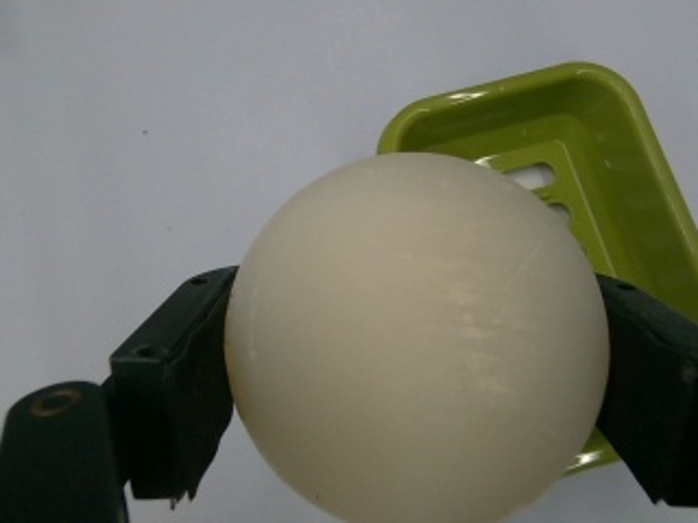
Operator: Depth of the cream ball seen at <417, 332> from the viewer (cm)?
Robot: 7.0 cm
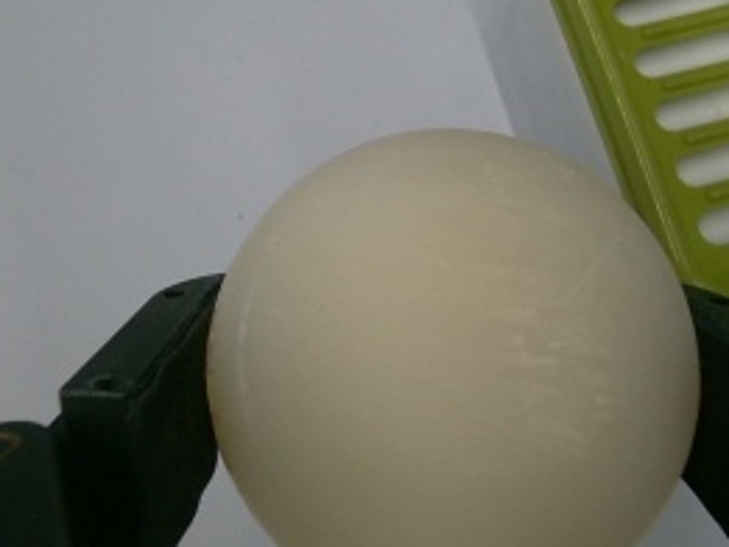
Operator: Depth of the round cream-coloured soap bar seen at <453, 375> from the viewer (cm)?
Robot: 7.0 cm
